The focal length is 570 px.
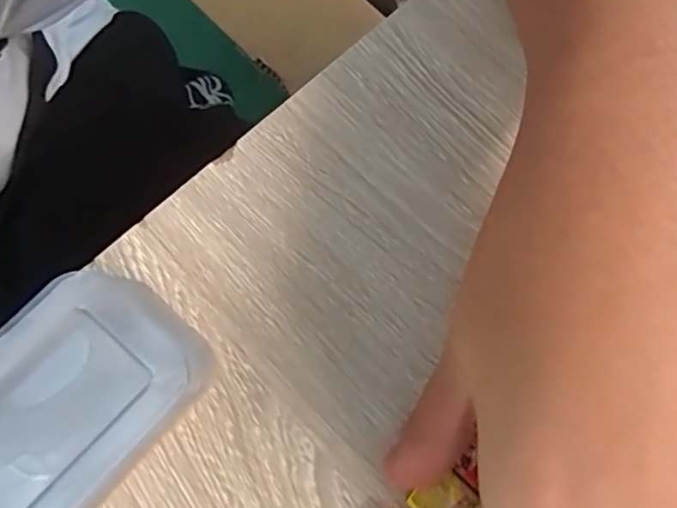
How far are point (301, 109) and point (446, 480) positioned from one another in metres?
0.141

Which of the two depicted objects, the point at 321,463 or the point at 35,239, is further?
the point at 35,239

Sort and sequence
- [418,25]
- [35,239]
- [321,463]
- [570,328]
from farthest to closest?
[35,239], [418,25], [321,463], [570,328]

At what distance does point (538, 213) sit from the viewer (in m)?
0.128

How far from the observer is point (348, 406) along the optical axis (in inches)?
7.98

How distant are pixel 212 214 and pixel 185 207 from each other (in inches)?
0.40

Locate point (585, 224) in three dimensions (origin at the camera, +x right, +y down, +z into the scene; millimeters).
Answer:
(53, -6, 116)

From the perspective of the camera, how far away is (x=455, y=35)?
0.222 meters

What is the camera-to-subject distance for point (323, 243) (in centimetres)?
21.2

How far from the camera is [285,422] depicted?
20.4cm

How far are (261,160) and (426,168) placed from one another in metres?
0.062

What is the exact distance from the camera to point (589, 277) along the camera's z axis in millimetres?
116

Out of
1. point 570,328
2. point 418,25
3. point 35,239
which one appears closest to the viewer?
point 570,328

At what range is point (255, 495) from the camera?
202mm

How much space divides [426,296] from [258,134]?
0.291 ft

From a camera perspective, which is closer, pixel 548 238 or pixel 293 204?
pixel 548 238

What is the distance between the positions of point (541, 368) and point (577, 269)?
0.073 feet

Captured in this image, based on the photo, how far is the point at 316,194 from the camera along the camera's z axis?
21.6 cm

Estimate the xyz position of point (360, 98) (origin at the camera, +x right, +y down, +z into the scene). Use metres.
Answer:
(0.009, -0.062, 0.220)

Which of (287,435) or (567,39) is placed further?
(287,435)

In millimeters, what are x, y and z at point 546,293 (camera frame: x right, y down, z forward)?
(46, 8, 122)

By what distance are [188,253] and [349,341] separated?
6.6 cm

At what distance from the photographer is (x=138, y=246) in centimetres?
21.8
